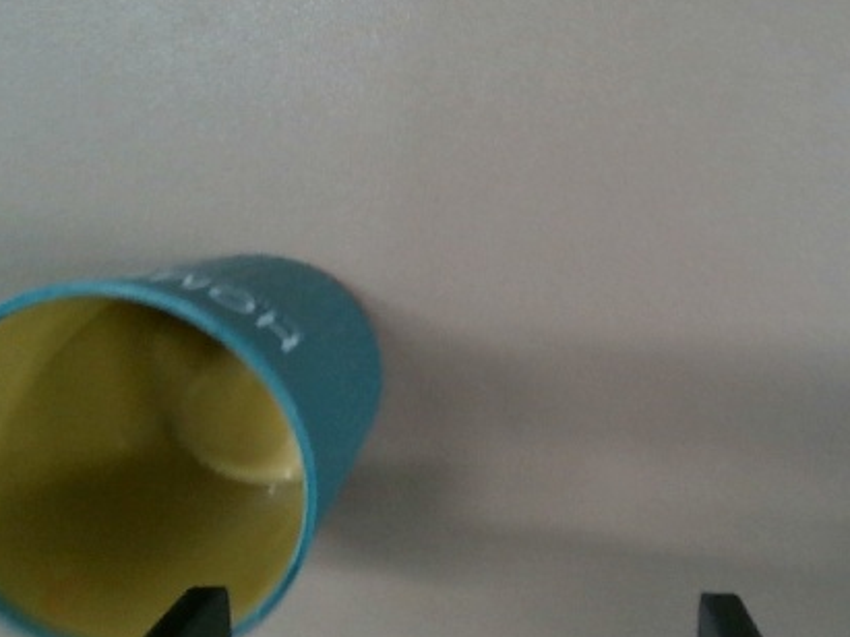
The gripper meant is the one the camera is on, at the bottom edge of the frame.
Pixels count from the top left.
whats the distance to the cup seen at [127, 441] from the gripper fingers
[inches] 5.3 inches
